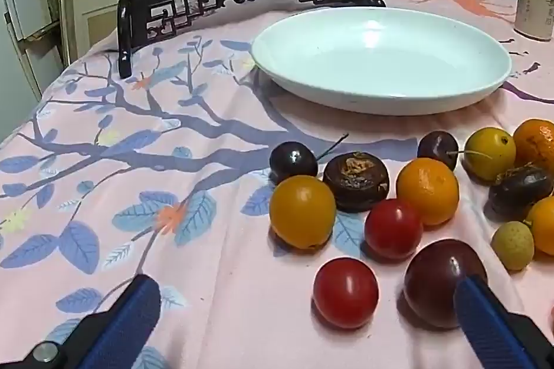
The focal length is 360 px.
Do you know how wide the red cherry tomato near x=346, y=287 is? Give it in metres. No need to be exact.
0.03 meters
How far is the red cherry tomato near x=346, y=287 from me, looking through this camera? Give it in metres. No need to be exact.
0.15 meters
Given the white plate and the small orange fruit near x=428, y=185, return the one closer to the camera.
the small orange fruit
